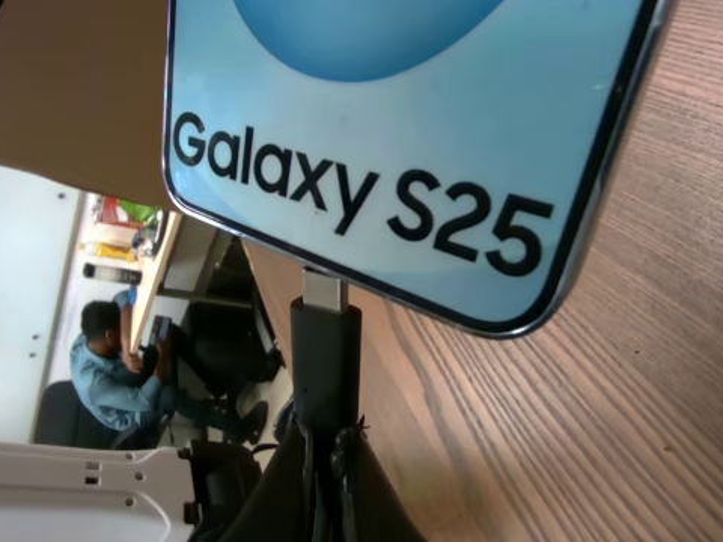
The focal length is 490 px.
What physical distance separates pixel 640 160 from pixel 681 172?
0.024m

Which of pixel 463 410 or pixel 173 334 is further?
pixel 173 334

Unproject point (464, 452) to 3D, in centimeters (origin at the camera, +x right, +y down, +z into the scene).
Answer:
(7.1, 12.6, 34.6)

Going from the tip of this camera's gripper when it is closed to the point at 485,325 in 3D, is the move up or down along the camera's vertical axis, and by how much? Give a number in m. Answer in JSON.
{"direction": "up", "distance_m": 0.028}

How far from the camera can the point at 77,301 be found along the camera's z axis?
2.272m

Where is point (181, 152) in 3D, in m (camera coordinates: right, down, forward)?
(-0.031, -0.020, 0.081)

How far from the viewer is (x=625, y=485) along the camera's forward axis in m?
0.256

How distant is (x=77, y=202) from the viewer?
206.9cm

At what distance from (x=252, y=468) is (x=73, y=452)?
13.1 cm

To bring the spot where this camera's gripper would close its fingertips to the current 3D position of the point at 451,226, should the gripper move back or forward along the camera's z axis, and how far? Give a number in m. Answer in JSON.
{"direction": "back", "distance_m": 0.036}

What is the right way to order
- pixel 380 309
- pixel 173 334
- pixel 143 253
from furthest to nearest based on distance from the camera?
pixel 173 334, pixel 143 253, pixel 380 309

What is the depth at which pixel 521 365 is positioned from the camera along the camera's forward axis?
12.61 inches

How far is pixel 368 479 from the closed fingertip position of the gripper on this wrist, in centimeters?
2.7

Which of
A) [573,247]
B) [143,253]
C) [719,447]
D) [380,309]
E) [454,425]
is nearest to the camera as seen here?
[573,247]

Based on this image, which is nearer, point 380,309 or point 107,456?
point 107,456

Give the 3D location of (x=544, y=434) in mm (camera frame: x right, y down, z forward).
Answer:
(108, 97, 298)

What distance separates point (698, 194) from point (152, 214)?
2027 mm

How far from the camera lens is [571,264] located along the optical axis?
0.175 feet

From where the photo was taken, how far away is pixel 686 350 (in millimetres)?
244

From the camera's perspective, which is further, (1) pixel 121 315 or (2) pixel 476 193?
(1) pixel 121 315

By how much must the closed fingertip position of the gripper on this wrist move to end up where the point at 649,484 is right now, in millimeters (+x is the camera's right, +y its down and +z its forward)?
(148, 69, 153)

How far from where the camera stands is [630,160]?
28.4cm

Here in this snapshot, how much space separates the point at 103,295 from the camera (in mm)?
2196

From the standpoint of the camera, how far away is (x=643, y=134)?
0.919ft

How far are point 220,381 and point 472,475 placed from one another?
2.122 m

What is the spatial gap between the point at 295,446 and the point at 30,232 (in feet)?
8.081

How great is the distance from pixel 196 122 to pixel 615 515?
0.923 ft
